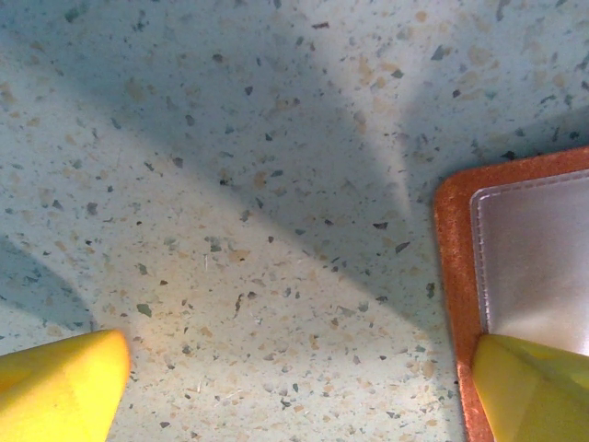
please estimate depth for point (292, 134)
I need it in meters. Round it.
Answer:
0.08 m
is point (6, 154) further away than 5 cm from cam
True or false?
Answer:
true
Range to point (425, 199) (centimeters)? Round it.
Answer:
8 cm
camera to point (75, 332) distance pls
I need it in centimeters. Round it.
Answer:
10 cm
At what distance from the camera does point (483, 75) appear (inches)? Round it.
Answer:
3 in
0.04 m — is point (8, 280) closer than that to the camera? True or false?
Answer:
false
